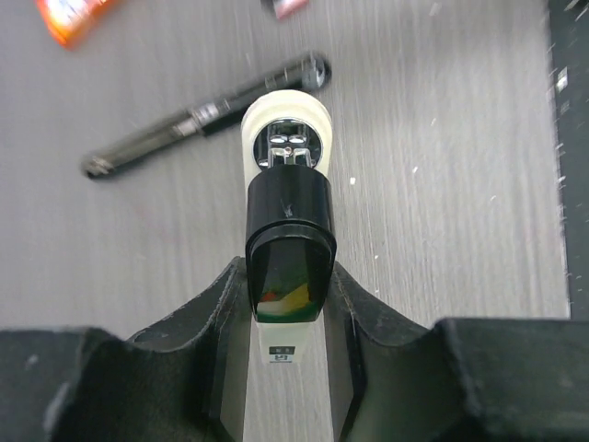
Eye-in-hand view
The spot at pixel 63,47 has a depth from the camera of 17 in.
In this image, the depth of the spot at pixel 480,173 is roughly 14 in.
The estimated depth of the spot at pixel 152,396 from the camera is 2 in.
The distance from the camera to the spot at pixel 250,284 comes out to 5 in.
